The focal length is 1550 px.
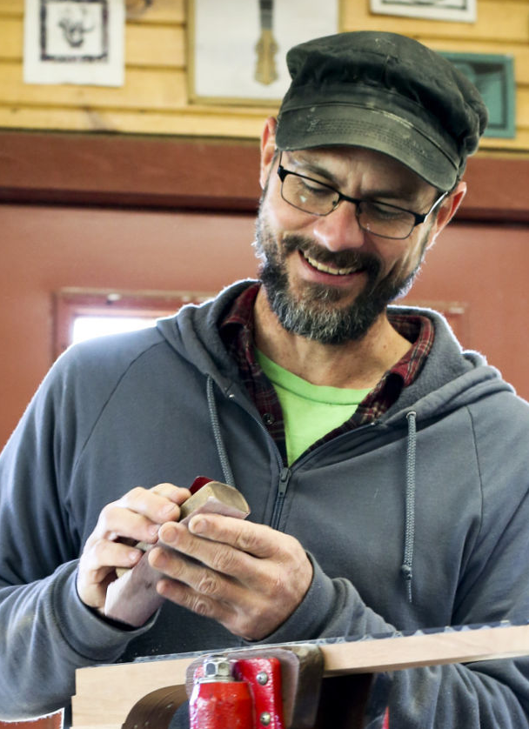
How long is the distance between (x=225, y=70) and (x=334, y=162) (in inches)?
70.0

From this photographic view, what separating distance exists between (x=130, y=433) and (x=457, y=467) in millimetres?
362

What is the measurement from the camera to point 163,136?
132 inches

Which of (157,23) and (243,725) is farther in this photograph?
(157,23)

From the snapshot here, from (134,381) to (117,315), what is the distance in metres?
1.58

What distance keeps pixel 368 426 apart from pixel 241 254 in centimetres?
174

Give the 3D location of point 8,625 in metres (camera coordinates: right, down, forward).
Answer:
(-0.24, 0.24, 1.41)

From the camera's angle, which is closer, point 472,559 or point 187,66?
point 472,559

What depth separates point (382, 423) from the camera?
5.52 feet

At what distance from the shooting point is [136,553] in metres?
1.23

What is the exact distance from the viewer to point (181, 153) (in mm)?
3336

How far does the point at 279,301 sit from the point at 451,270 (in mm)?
1776

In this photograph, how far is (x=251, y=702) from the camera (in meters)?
1.11

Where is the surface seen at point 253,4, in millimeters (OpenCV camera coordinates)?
(-23, -767, 3409)

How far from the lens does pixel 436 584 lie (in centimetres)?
163

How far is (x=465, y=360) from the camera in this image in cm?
184

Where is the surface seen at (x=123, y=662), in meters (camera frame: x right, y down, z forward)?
(-0.14, 0.29, 1.48)

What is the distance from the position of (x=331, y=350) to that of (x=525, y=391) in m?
1.69

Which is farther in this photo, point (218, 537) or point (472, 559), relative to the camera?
point (472, 559)

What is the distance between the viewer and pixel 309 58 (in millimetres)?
1632

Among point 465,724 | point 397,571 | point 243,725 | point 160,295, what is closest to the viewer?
point 243,725

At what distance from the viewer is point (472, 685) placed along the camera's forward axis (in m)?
1.38

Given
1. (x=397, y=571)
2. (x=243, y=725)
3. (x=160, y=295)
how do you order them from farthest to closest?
(x=160, y=295), (x=397, y=571), (x=243, y=725)
